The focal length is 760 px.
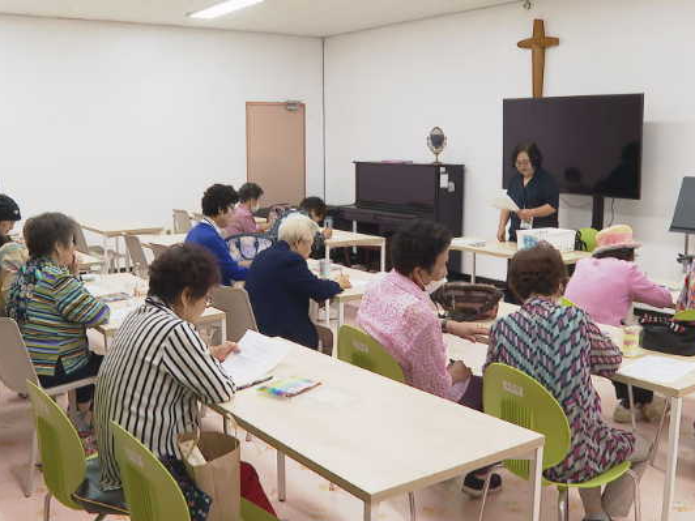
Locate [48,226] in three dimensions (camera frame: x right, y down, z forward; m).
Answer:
(-1.29, -0.15, 3.29)

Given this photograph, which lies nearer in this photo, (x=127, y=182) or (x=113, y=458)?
(x=113, y=458)

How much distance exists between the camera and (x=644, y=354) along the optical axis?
2961 mm

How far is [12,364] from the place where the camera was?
326cm

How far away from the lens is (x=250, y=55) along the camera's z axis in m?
9.51

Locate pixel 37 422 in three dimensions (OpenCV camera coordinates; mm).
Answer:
(-941, 491, 2309)

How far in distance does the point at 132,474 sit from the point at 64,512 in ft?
4.79

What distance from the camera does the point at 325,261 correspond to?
451 cm

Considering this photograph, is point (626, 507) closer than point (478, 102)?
Yes

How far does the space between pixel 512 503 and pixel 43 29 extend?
24.0ft

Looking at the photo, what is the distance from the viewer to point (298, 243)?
3.86 metres

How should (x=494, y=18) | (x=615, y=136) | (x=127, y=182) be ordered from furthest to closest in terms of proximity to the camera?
(x=127, y=182), (x=494, y=18), (x=615, y=136)

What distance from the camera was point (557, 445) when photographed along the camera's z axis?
2.39 metres

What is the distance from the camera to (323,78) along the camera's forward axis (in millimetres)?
10152

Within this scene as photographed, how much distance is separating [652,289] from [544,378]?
157 centimetres

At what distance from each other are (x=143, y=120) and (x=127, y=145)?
0.35 metres

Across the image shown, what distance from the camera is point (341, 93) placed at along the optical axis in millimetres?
9829

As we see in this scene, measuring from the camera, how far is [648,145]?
616 cm

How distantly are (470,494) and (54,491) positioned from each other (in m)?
1.73

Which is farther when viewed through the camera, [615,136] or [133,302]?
[615,136]

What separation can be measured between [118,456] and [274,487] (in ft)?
4.95

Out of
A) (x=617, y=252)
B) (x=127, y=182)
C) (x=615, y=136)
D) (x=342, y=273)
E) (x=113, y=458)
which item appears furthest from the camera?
(x=127, y=182)

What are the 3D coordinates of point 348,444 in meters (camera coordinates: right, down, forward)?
(0.00, 0.49, 2.01)
